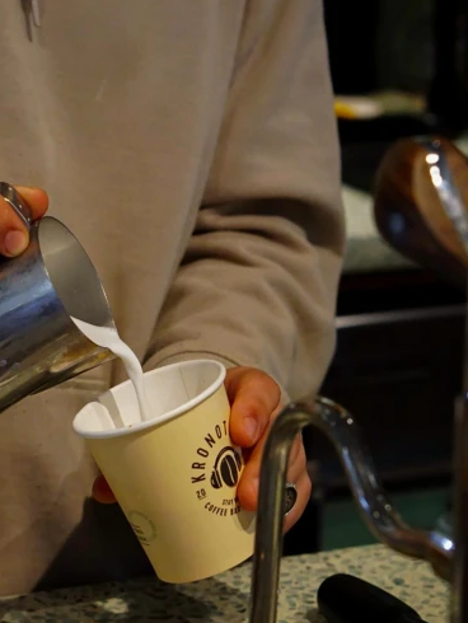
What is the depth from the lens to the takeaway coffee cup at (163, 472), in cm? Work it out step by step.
Edges: (146, 372), (228, 570)
Physical size parallel to the image plane ≈ 10.1 cm
Apparent size = √((228 - 146)² + (570 - 372)²) = 214 px
Focal length ≈ 2150 px
Distance from the camera = focal length · physical size / apparent size = 2150 · 10.1 / 214 = 101.5 cm
